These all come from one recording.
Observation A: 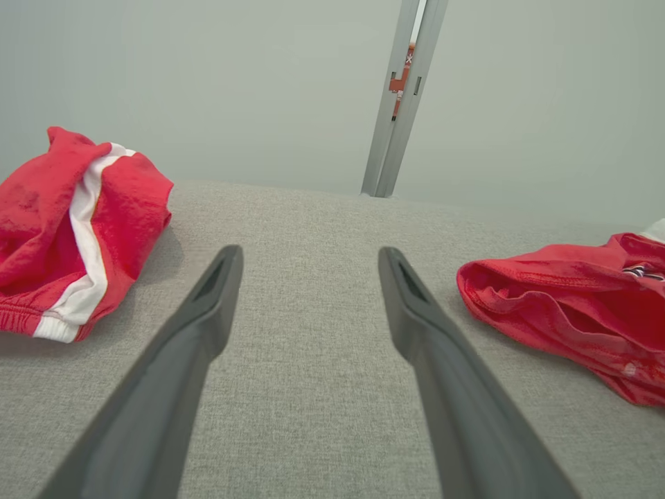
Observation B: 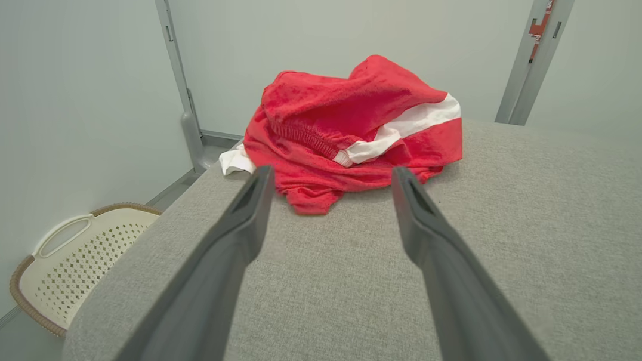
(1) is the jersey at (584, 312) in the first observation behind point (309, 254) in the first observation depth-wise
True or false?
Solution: False
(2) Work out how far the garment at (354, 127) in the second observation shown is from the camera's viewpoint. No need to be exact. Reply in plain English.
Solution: Measured from the camera, the garment at (354, 127) in the second observation shown is 30 centimetres away.
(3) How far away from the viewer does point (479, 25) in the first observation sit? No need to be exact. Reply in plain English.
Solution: From the lens, point (479, 25) in the first observation is about 62 centimetres away.
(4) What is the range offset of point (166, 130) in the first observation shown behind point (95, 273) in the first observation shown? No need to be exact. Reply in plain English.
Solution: From the viewpoint, point (166, 130) in the first observation shown is farther than point (95, 273) in the first observation shown by approximately 47 centimetres.
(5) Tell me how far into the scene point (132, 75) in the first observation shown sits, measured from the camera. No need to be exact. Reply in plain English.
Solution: The distance from the camera to point (132, 75) in the first observation shown is 60 centimetres.
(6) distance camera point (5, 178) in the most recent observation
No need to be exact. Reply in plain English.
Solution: The distance from the camera to point (5, 178) in the most recent observation is 44 centimetres.
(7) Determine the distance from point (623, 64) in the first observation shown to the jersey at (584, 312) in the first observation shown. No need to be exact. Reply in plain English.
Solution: The 3D distance between point (623, 64) in the first observation shown and the jersey at (584, 312) in the first observation shown comes to 73 centimetres.
